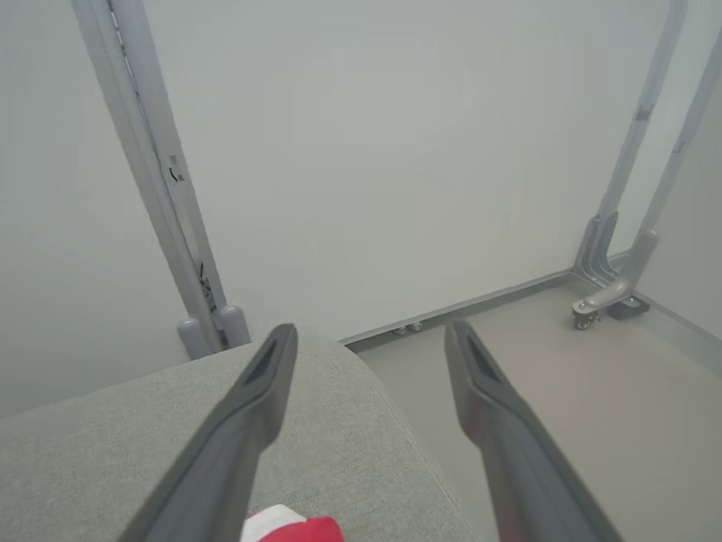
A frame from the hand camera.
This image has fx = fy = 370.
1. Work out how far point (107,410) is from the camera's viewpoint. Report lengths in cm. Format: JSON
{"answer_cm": 32.6}
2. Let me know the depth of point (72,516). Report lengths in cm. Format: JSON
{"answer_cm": 24.7}
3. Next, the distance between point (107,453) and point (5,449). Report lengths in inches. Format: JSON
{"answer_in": 3.6}
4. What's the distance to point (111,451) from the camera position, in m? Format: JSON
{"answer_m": 0.291}
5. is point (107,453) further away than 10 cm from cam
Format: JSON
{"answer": true}
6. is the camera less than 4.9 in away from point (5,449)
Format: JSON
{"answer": false}
